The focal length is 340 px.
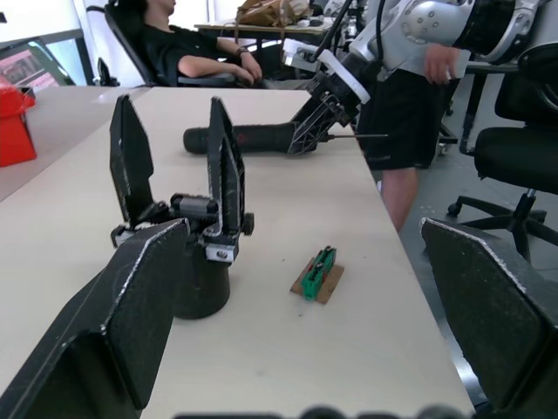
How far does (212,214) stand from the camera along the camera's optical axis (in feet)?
0.70

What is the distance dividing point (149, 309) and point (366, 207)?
29.9 cm

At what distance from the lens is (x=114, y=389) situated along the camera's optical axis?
62 mm

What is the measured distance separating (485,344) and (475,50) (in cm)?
37.5

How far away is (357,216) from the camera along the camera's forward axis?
33.5 centimetres

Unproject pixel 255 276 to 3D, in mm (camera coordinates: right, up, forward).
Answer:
(-17, -51, 265)

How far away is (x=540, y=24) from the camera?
0.32 meters

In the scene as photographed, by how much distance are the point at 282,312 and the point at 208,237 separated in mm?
80

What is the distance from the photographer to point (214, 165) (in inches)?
6.98

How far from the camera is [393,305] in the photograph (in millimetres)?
240

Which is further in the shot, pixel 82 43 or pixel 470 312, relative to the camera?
pixel 82 43

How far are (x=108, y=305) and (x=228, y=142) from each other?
129mm

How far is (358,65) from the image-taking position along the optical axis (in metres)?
0.38

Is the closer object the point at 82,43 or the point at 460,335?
the point at 460,335

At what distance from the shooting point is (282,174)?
15.97 inches

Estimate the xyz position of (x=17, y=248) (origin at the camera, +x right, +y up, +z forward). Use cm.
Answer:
(-22.2, -3.3, 28.9)

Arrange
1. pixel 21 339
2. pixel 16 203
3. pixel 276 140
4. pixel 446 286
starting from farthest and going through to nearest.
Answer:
pixel 276 140 > pixel 16 203 > pixel 21 339 > pixel 446 286

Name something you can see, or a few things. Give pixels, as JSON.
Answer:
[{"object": "person", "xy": [409, 104]}]
